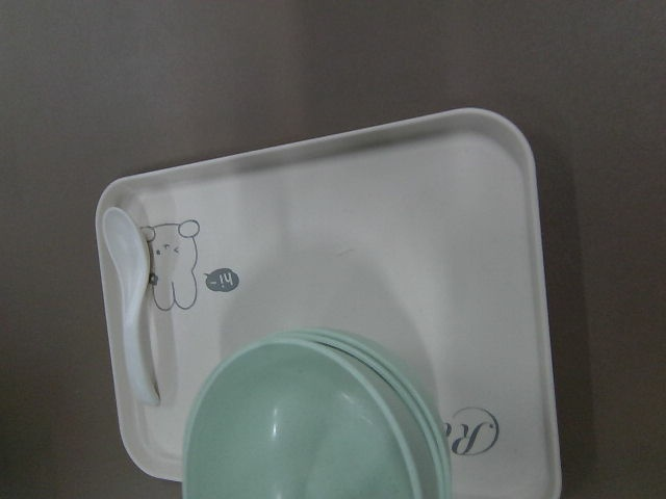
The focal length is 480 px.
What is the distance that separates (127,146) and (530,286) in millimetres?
296

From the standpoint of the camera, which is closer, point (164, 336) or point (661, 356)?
point (661, 356)

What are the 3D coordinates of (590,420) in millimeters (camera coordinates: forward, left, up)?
(239, -128, -86)

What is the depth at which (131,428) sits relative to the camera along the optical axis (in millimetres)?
371

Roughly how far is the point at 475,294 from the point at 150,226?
23.6 centimetres

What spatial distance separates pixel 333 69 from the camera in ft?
0.933

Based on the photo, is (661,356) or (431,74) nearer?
(661,356)

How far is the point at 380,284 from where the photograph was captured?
0.281 meters

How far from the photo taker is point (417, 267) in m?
0.270

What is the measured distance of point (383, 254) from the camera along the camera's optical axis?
10.96 inches

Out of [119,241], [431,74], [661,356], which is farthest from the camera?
[119,241]

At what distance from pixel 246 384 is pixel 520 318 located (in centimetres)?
14.9

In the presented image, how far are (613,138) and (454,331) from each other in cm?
12.3

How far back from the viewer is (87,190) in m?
0.382

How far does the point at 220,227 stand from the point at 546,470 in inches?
9.51

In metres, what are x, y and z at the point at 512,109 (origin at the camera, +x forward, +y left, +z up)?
(0.244, -0.091, 0.070)

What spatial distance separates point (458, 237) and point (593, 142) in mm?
78

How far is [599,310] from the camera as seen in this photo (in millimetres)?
233

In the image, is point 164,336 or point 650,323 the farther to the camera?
point 164,336

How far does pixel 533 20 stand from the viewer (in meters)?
0.237

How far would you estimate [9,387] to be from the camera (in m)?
0.446

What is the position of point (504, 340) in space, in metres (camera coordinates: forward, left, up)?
(0.253, -0.090, -0.049)

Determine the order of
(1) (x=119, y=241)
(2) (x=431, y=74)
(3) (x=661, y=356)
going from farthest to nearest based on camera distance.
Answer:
(1) (x=119, y=241) → (2) (x=431, y=74) → (3) (x=661, y=356)
